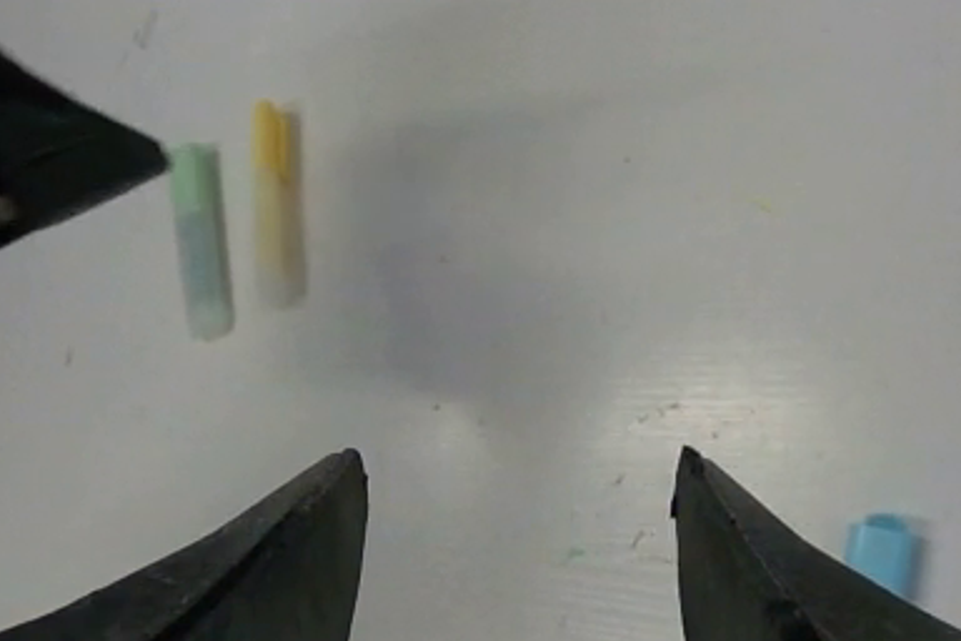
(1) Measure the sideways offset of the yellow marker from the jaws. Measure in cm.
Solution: 15.2 cm to the left, roughly.
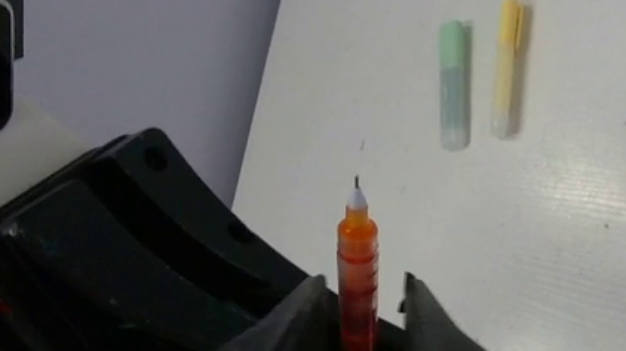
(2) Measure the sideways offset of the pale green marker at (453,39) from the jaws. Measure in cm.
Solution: 6.5 cm to the right, roughly.
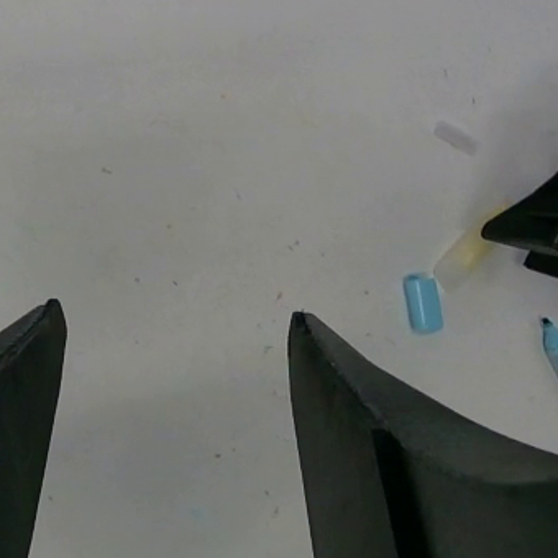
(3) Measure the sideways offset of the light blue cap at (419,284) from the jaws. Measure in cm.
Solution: 16.7 cm to the right, roughly.
